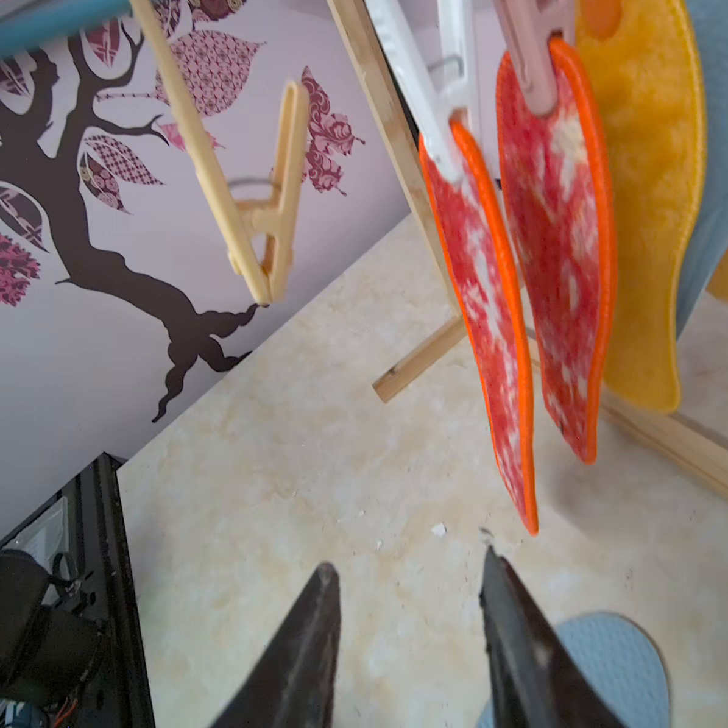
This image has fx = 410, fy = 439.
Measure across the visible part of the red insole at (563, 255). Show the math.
Actual size ≈ 17.7 cm
Edge pixels: (548, 114), (586, 462)
Apparent size = √((586 - 548)² + (462 - 114)²) = 350 px
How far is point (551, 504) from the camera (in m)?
0.324
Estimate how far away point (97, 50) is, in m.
0.495
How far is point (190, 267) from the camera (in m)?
0.632
